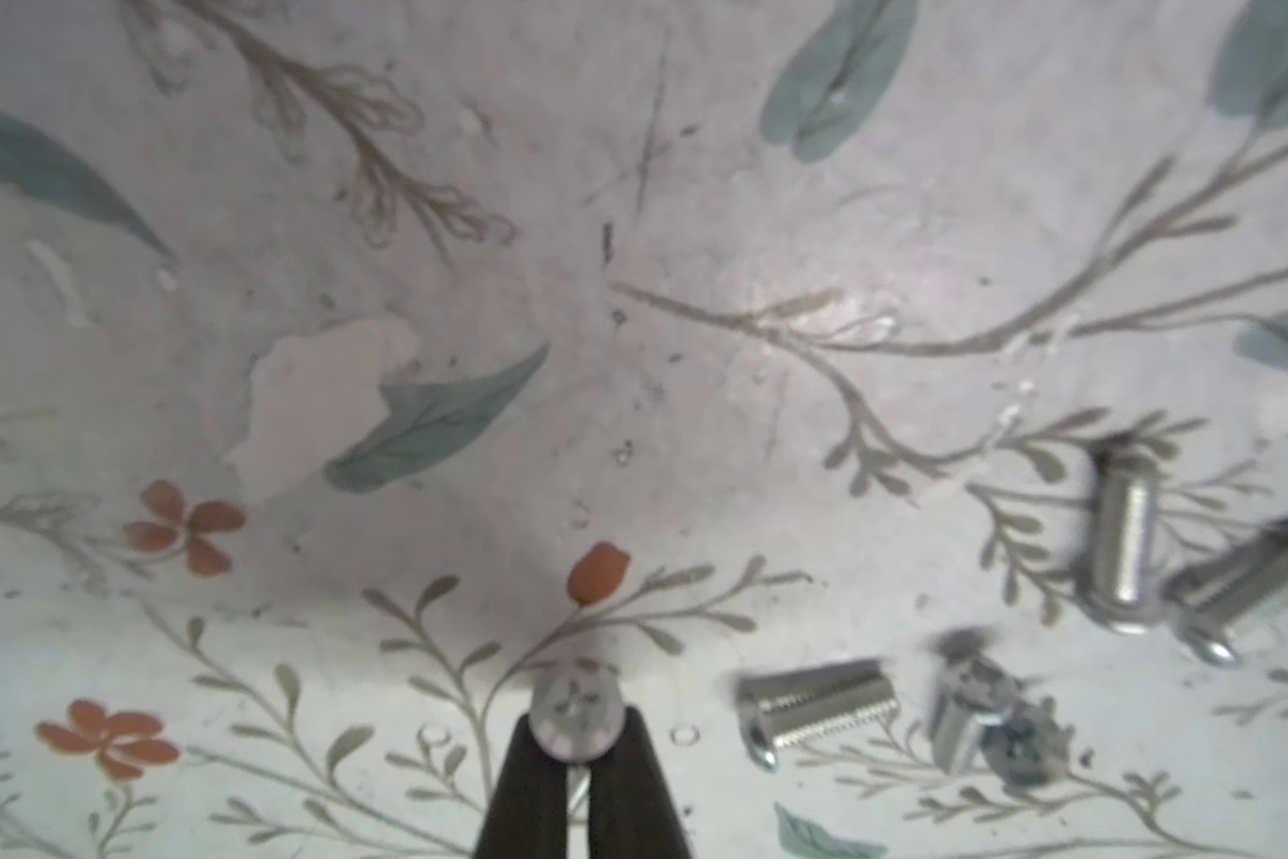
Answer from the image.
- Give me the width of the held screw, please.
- 14 mm.
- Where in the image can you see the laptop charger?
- I don't see any laptop charger in this image.
